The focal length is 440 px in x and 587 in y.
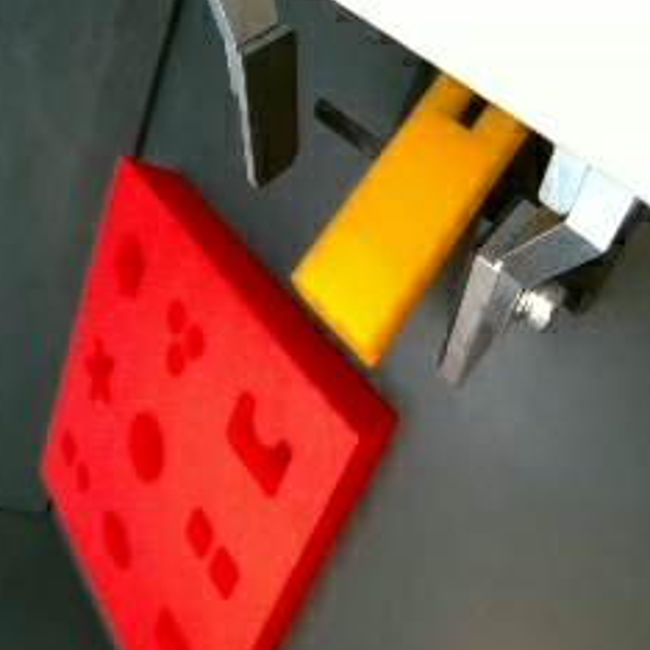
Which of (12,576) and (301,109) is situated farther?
(12,576)

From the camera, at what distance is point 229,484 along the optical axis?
0.254m

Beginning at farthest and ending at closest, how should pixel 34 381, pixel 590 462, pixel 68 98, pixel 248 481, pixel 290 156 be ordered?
1. pixel 34 381
2. pixel 68 98
3. pixel 248 481
4. pixel 590 462
5. pixel 290 156

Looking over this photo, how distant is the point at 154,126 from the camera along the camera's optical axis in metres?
0.362

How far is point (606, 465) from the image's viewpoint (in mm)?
195

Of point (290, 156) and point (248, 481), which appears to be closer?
point (290, 156)

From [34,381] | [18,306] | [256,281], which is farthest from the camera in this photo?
[34,381]

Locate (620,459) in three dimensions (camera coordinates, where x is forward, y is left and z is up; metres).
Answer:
(0.192, -0.133, -0.045)

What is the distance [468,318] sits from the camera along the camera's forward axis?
0.116m

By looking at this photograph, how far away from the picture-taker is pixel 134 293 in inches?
12.17

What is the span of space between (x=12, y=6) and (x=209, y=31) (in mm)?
140

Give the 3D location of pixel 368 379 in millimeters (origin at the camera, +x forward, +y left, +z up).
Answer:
(260, -26, -24)

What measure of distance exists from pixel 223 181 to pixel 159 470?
162 millimetres

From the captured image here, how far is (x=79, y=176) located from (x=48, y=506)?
0.281 meters

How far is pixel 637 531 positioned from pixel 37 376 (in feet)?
1.552

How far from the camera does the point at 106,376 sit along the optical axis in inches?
12.83

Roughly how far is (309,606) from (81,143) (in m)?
0.322

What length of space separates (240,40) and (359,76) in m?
0.129

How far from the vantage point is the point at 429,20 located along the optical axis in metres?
0.077

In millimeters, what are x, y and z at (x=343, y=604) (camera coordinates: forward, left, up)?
(271, -11, -133)

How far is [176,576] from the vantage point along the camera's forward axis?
11.08 inches

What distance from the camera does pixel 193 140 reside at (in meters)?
0.337
